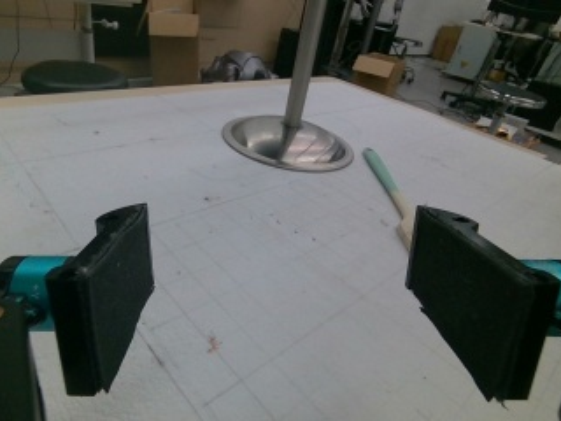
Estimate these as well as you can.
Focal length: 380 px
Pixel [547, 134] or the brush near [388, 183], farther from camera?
pixel [547, 134]
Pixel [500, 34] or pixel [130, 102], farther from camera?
pixel [500, 34]
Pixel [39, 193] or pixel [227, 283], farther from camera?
pixel [39, 193]
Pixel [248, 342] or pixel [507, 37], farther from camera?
pixel [507, 37]
